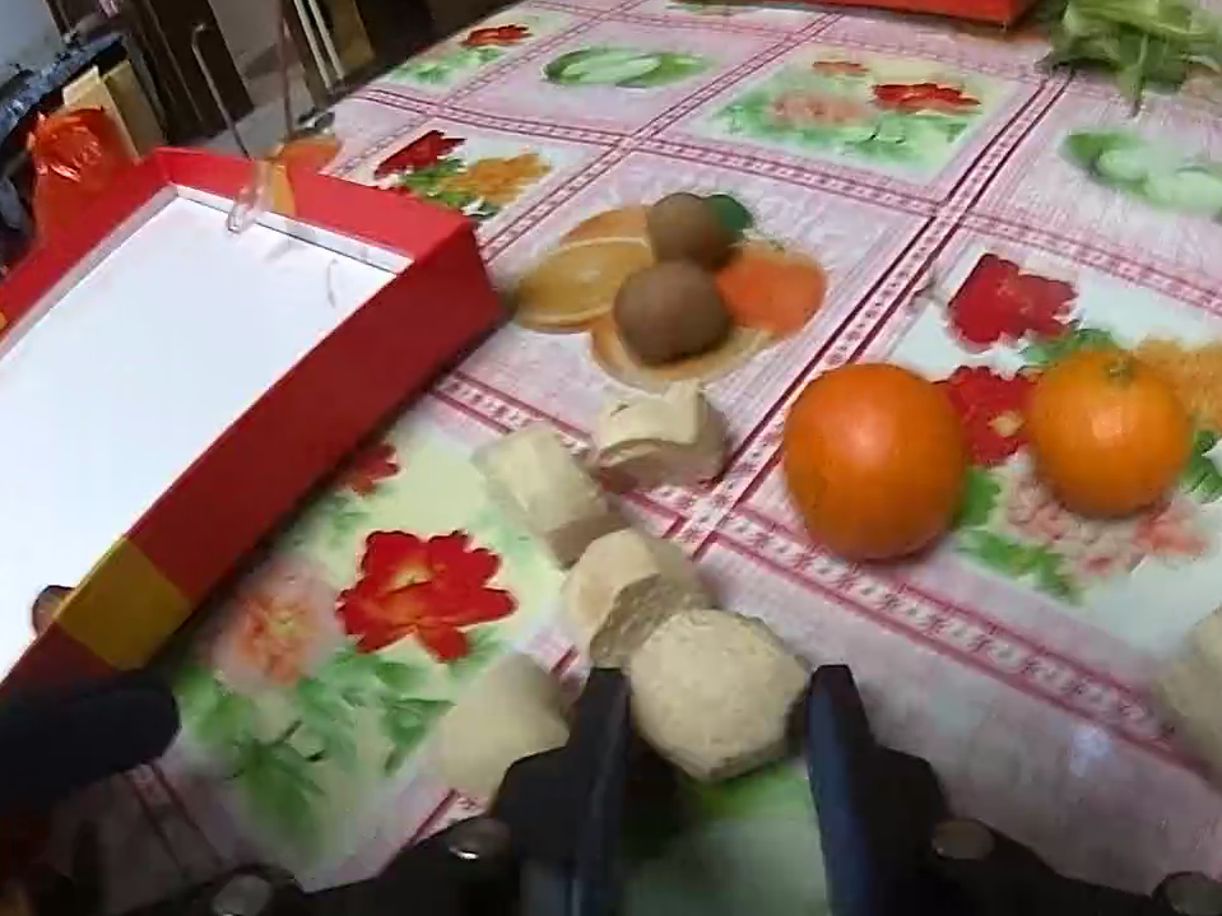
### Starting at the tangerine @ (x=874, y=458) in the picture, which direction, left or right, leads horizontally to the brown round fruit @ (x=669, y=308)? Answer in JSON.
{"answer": "left"}

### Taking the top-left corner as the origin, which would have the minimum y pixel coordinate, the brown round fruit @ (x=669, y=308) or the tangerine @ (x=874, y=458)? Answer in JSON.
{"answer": "the brown round fruit"}

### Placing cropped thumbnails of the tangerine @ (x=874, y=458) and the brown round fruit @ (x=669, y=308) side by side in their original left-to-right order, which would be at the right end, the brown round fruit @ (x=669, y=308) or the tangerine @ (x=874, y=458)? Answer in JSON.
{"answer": "the tangerine"}

